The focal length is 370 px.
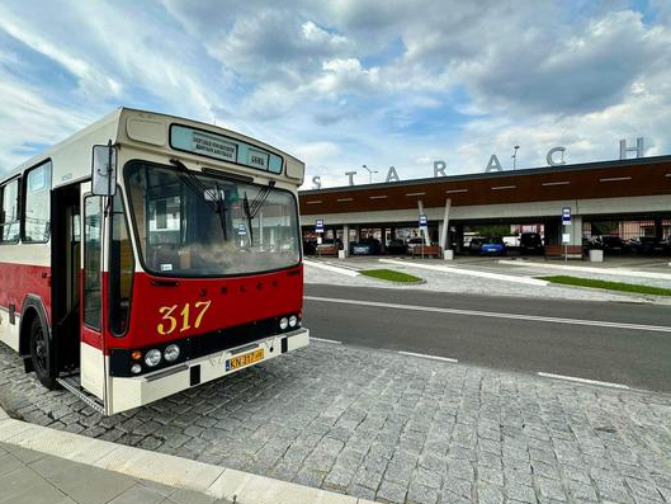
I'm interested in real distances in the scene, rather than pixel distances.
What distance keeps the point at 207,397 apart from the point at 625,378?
569cm

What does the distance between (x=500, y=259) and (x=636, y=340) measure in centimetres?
2382

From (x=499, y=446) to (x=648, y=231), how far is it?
268 ft

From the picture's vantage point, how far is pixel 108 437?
3.49 m

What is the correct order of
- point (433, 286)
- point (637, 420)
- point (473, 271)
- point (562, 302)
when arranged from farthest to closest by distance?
1. point (473, 271)
2. point (433, 286)
3. point (562, 302)
4. point (637, 420)

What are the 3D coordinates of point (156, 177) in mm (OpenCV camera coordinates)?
(-1658, -692, 3305)

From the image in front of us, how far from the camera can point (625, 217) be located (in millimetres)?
35806

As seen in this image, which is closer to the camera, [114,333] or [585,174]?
[114,333]

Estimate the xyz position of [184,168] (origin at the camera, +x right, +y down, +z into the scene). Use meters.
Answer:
(-1.47, -0.81, 3.48)

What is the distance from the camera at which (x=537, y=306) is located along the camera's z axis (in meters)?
11.0

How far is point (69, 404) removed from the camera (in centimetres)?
420

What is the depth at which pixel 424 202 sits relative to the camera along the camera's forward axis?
30963 millimetres

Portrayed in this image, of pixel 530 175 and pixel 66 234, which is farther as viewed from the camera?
pixel 530 175

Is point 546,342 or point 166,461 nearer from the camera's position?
point 166,461

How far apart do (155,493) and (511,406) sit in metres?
3.67

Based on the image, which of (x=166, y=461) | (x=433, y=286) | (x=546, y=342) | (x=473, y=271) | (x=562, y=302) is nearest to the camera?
(x=166, y=461)

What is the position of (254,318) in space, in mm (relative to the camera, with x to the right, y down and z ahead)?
(-933, 748, 4133)

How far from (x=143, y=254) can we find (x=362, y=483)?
2.57 m

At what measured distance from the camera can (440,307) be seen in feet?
35.0

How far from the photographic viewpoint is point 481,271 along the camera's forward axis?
2066 cm

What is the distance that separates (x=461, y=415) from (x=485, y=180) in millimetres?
23401

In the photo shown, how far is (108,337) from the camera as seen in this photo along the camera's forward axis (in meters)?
3.11

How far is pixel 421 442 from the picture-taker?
3431 millimetres
